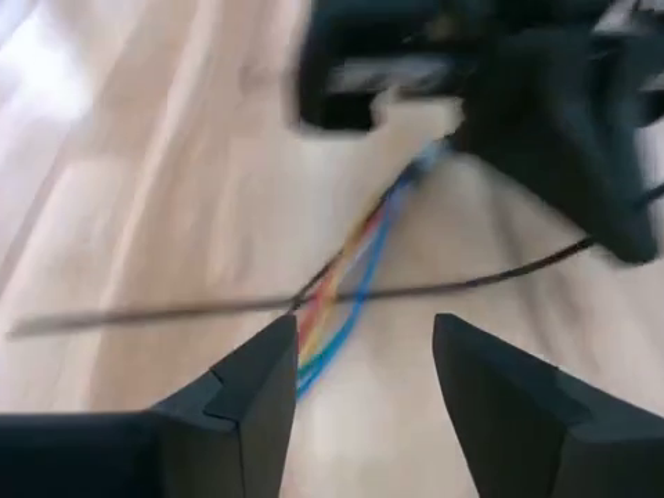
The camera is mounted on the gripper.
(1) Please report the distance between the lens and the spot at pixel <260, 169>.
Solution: 24.3 centimeters.
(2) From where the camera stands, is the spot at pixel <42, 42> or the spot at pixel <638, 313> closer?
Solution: The spot at pixel <638, 313>.
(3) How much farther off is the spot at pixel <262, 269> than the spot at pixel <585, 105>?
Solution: 4.7 centimeters.
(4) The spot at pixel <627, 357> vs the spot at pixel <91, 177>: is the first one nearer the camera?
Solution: Yep.
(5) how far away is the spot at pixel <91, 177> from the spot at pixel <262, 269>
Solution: 11.4 centimeters.
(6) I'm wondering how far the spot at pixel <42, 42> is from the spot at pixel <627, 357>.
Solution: 41.1 centimeters.
